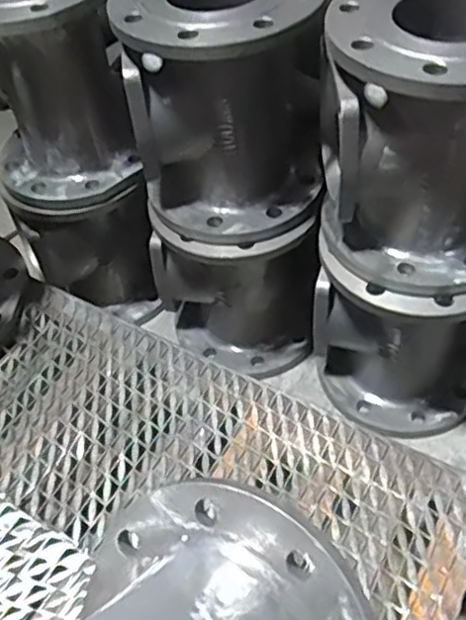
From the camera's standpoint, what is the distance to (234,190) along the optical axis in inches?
29.59

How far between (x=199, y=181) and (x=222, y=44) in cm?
20.5

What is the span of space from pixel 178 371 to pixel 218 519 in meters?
0.276

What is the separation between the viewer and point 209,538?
450 millimetres

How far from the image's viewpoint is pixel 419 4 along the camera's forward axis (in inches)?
23.45

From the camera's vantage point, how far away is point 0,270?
0.782 metres

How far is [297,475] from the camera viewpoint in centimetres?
63.3

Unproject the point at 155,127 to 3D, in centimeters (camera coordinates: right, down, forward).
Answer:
(-7.9, -18.8, 67.2)

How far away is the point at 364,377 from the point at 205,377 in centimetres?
28.0

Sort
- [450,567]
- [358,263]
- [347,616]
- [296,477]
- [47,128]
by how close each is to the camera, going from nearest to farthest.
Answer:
[347,616], [450,567], [296,477], [358,263], [47,128]

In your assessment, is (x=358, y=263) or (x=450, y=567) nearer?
(x=450, y=567)

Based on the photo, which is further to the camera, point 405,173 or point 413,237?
point 413,237

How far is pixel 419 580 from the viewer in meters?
0.564

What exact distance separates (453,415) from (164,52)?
0.572 meters

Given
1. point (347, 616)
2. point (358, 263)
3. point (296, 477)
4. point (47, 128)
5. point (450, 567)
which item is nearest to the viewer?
point (347, 616)

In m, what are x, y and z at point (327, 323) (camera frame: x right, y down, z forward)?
(0.115, 0.016, 0.814)

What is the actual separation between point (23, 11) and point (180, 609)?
1.843 feet

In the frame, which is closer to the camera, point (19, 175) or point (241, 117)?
point (241, 117)

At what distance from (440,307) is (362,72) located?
0.860 feet

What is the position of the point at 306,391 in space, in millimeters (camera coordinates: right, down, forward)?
(100, 109, 917)

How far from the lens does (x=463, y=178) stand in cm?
62.7

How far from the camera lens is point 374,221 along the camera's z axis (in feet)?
2.353

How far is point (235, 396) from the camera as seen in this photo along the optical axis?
69.1cm
